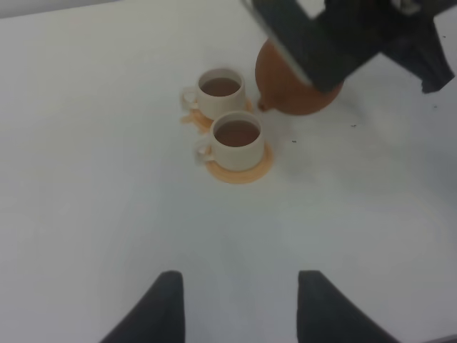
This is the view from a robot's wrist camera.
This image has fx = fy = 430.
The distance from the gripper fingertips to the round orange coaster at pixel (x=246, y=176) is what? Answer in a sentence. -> Distance is 9.6 inches.
